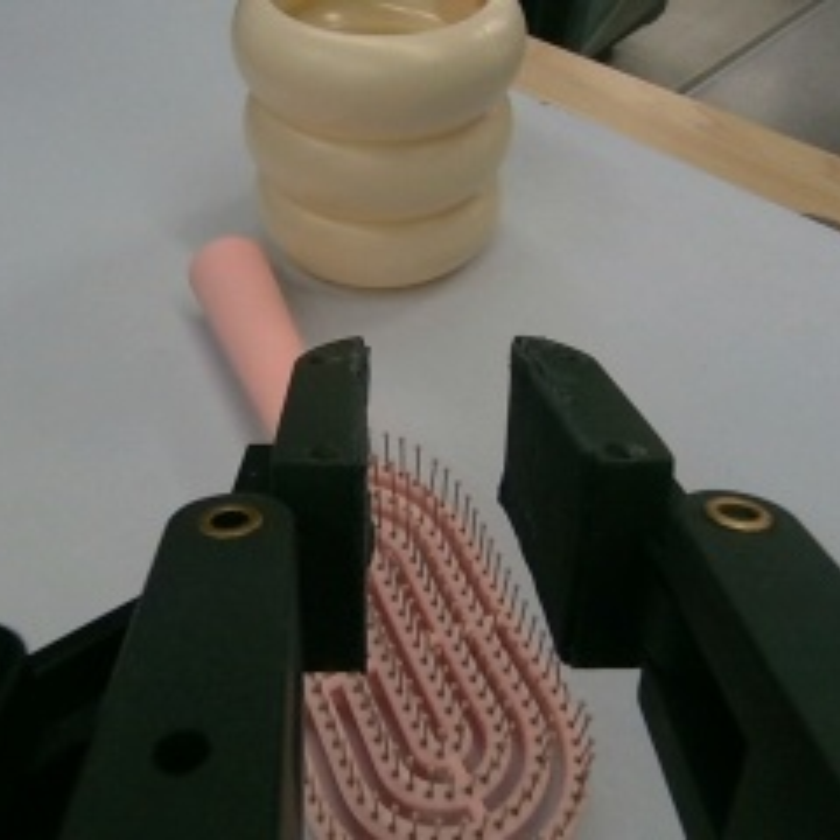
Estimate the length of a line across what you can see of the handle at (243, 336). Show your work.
True span ≈ 2.8 cm
Edge pixels: (217, 348), (291, 317)
Span in pixels = √((291 - 217)² + (348 - 317)²) = 80 px
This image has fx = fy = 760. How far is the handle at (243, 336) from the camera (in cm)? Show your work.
Distance = focal length × true span / span in pixels = 760 × 2.8 / 80 = 26.6 cm
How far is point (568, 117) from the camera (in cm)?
39.7
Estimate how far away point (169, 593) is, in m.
0.065
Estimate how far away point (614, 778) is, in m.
0.191
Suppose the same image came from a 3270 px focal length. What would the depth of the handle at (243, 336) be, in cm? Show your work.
Distance = focal length × true span / span in pixels = 3270 × 2.8 / 80 = 114.5 cm
